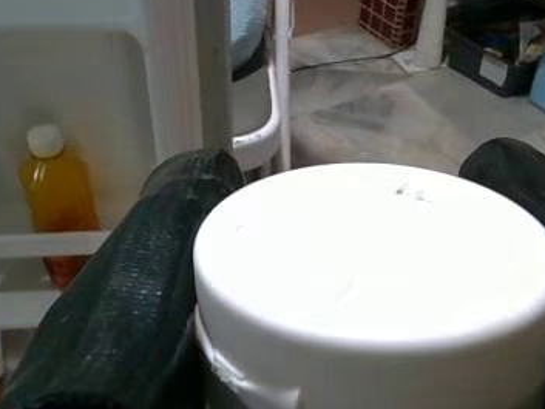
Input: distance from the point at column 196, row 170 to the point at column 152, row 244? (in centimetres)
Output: Approx. 1.8 centimeters.
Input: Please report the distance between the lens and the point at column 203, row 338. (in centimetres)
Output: Approx. 6.3 centimeters.
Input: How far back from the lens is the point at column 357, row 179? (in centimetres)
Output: Approx. 7.5 centimeters.
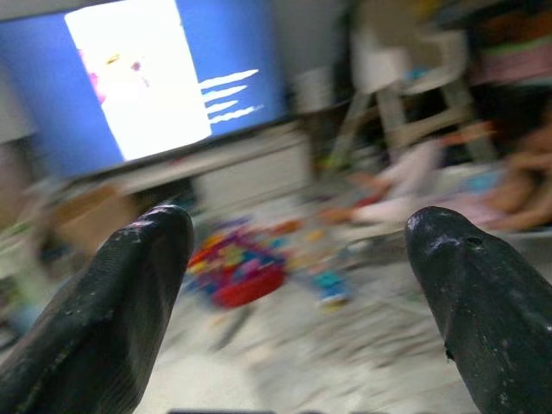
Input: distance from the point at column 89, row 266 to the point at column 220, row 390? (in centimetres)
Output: Approx. 98.7 centimeters.
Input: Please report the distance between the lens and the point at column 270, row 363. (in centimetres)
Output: Approx. 96.4 centimeters.
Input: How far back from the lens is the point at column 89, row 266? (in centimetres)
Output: Approx. 6.7 centimeters.
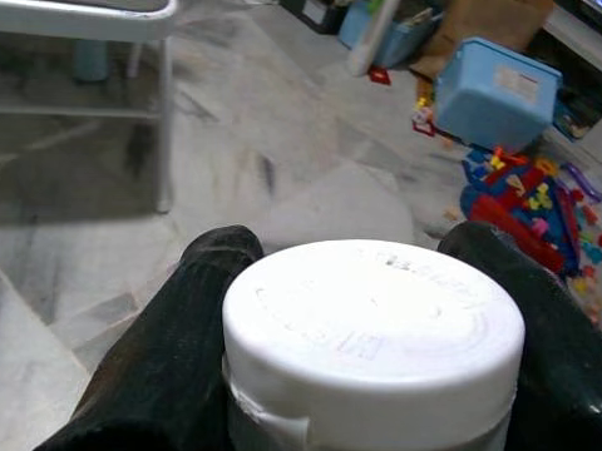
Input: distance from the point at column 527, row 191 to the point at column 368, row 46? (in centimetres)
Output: Approx. 60.0 centimeters.
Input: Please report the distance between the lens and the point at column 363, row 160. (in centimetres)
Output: Approx. 126.3 centimeters.
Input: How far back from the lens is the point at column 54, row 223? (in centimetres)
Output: Approx. 88.9 centimeters.
